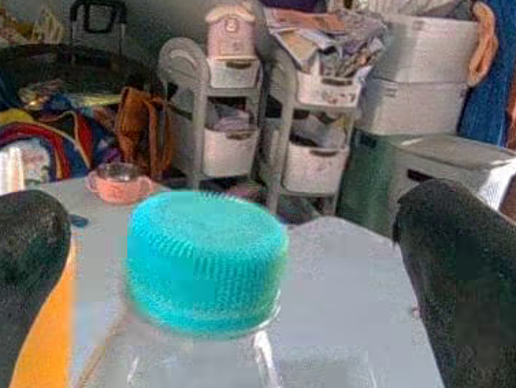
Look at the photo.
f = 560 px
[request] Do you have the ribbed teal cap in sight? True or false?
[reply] True
